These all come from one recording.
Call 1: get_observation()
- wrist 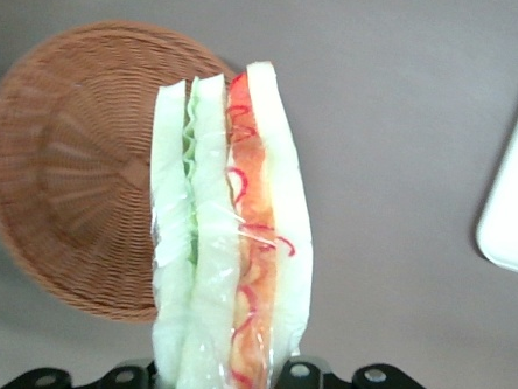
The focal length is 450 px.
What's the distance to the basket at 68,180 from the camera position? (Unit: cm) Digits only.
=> 49.9
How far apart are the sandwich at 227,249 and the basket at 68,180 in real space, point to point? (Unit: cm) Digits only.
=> 42.3
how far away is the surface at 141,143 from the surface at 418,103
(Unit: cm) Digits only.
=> 29.0
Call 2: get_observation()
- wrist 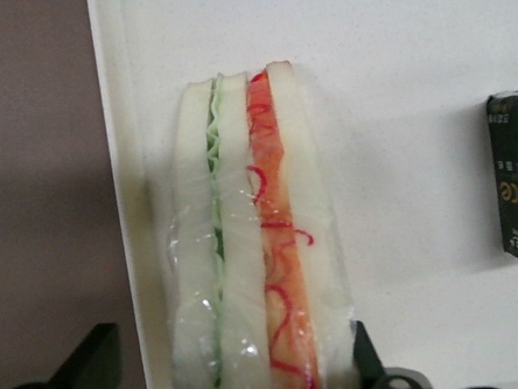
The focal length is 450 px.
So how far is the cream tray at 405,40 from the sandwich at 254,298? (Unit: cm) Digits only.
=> 13.9
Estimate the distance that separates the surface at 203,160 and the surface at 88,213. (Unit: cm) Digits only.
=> 8.1
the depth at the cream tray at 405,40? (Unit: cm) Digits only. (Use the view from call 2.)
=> 19.8
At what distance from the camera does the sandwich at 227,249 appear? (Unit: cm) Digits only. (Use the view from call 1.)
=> 12.5
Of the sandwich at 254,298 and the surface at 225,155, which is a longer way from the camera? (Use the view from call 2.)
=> surface at 225,155
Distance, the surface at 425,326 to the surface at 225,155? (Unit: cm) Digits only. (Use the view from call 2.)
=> 13.5
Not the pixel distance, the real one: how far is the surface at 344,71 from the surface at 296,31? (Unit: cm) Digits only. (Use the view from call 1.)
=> 6.4
